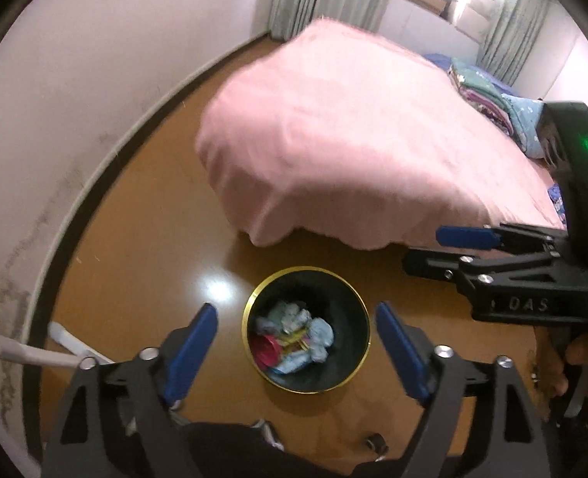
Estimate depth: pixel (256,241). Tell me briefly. Measured from the camera, pixel (256,241) is 51.8 cm away.
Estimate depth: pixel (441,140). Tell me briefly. Measured from the camera, pixel (441,140) is 56.4 cm away.
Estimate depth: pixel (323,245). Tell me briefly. Measured from the camera, pixel (323,245) is 77.4 cm away.
